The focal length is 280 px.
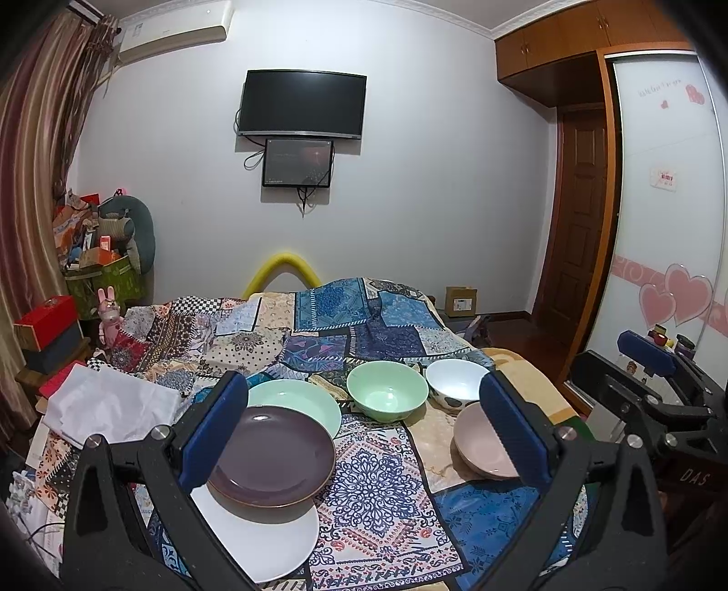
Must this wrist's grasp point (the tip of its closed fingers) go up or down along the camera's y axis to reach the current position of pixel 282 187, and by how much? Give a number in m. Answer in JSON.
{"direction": "up", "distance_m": 0.673}

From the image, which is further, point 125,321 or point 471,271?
point 471,271

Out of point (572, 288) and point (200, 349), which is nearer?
point (200, 349)

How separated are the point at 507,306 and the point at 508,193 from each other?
3.297ft

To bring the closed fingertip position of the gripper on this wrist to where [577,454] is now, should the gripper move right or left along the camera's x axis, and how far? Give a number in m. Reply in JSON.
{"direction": "right", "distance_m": 0.060}

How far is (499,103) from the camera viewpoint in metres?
1.633

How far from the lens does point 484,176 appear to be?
5.956ft

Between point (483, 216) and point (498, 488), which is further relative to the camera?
point (483, 216)

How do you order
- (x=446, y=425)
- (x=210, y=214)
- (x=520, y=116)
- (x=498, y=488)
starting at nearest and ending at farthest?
(x=498, y=488) → (x=446, y=425) → (x=210, y=214) → (x=520, y=116)

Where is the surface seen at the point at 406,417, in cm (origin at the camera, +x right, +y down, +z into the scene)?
(7.0, 21.0, 44.1)

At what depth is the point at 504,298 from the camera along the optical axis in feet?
7.414

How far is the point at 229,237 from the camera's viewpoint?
5.073ft

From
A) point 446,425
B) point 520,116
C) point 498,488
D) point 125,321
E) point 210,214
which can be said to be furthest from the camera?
point 520,116

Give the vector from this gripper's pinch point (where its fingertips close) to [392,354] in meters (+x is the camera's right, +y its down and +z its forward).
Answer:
(0.071, 0.120, 0.568)

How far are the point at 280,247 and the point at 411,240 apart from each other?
33.99 inches

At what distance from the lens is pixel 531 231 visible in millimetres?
2093

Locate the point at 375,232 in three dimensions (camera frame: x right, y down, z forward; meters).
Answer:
(0.067, -0.396, 1.772)

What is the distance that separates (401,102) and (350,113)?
1.261 feet

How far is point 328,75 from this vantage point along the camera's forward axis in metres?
1.284

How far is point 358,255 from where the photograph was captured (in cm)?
179.8

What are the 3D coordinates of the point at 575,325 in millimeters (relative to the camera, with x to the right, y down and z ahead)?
(1679, 254, 1765)

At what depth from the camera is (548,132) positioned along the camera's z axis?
1809 mm

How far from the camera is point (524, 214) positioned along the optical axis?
79.54 inches

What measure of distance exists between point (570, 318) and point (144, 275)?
3.131 m

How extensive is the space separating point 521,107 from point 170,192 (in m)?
2.697

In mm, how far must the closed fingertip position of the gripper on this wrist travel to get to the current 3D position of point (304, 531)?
279

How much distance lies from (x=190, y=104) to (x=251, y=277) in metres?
1.230
